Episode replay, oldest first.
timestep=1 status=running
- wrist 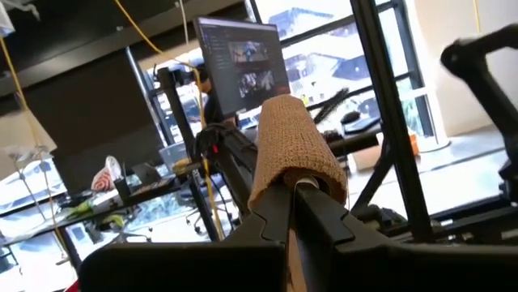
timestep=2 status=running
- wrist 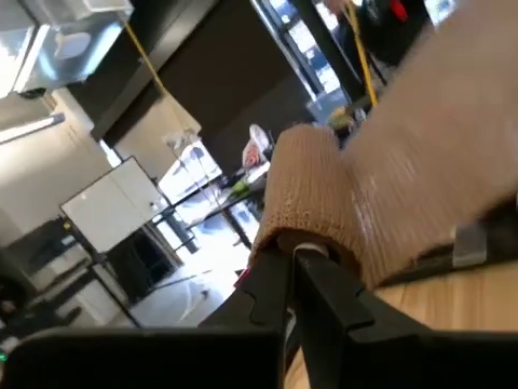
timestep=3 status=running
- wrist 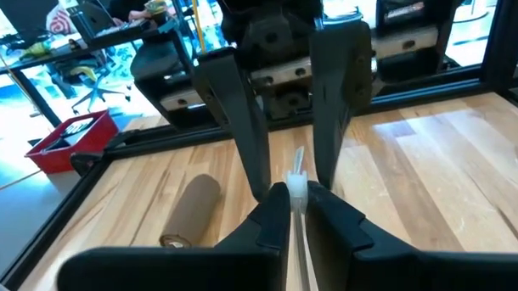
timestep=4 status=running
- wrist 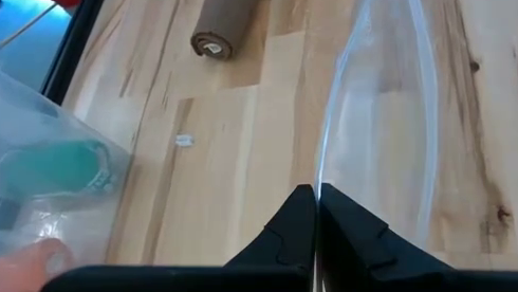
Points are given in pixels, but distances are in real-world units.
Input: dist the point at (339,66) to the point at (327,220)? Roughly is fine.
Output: 0.2 m
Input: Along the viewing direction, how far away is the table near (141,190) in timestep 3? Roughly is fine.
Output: 0.5 m
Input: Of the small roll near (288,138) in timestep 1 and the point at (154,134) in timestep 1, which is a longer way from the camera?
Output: the point at (154,134) in timestep 1
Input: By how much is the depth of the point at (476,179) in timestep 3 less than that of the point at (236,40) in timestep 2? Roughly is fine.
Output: 3.2 m
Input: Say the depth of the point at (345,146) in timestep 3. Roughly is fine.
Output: 0.4 m
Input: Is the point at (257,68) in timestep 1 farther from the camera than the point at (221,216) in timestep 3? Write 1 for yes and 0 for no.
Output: 1
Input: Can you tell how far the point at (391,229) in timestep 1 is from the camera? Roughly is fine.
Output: 0.7 m
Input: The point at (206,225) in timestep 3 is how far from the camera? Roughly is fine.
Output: 0.4 m
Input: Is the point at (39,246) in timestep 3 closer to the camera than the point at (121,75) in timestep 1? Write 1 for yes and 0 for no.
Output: 1
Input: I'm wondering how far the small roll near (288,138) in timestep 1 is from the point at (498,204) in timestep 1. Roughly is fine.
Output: 0.7 m
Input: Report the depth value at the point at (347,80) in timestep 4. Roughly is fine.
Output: 0.3 m
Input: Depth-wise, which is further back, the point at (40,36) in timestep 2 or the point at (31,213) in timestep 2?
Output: the point at (31,213) in timestep 2
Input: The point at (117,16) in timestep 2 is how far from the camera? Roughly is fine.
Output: 3.5 m
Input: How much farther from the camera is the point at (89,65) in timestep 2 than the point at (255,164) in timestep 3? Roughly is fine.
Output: 3.9 m
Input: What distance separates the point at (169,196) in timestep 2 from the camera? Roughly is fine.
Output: 4.7 m
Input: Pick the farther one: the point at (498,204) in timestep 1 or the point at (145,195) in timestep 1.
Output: the point at (145,195) in timestep 1
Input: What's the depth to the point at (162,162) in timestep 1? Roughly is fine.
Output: 3.4 m
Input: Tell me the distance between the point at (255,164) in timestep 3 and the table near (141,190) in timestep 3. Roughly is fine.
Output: 0.4 m
